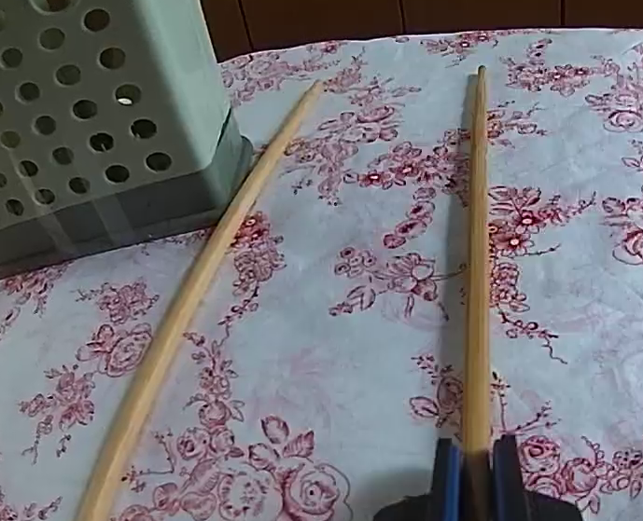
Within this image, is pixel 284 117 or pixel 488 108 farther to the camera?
pixel 284 117

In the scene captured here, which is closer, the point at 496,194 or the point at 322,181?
the point at 496,194

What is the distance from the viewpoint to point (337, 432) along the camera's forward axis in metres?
0.137

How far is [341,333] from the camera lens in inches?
6.30

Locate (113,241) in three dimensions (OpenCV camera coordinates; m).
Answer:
(-0.084, -0.009, 0.220)

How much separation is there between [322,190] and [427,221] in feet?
0.148

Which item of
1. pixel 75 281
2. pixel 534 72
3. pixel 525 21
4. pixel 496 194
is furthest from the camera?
pixel 525 21

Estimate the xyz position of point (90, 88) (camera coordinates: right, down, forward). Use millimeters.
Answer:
(-79, -57, 175)

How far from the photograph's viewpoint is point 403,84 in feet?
0.852

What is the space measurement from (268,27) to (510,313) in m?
1.313

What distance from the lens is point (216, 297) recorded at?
18.5cm

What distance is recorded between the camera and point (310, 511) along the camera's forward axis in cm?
12.4

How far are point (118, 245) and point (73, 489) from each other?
0.103 m

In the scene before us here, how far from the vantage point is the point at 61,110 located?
18.1cm

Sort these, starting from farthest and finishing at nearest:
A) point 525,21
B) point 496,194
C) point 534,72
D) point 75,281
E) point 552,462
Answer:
1. point 525,21
2. point 534,72
3. point 75,281
4. point 496,194
5. point 552,462

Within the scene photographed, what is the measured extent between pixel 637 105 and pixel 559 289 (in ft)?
0.387

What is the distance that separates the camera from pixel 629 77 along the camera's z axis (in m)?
0.232

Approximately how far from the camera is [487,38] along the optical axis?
0.283m

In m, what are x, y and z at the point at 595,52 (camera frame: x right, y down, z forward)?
(0.130, -0.109, 0.251)

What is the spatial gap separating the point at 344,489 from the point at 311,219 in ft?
0.331

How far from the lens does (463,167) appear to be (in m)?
0.203

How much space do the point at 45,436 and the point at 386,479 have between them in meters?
0.111

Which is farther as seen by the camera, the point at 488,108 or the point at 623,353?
the point at 488,108
